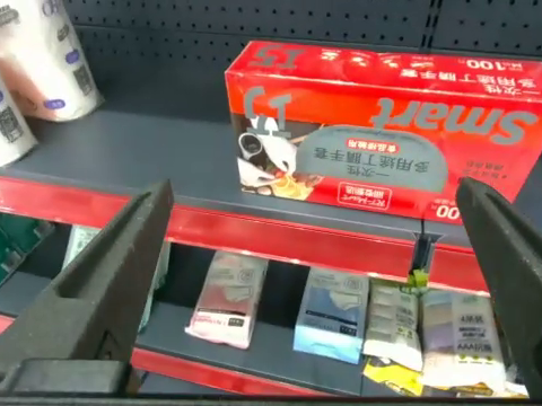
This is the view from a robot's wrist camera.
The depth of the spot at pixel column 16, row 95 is 45.0 cm.
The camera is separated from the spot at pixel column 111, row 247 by 9.7 cm.
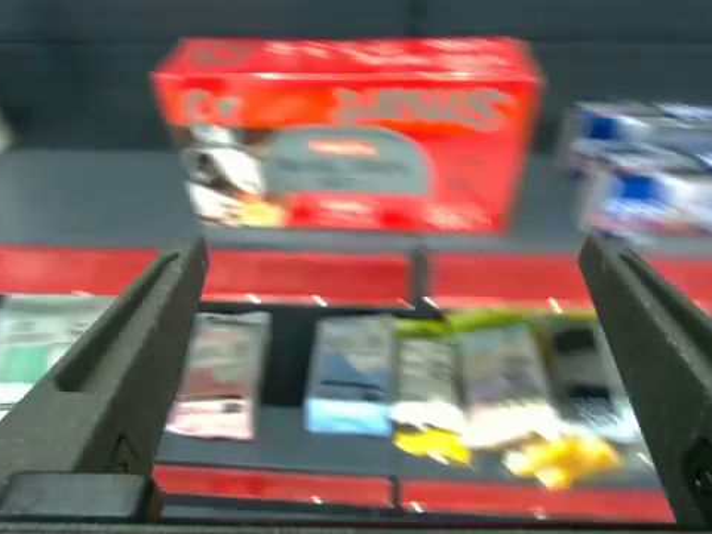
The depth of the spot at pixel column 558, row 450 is 64.1 cm.
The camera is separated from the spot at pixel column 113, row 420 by 7.7 cm.
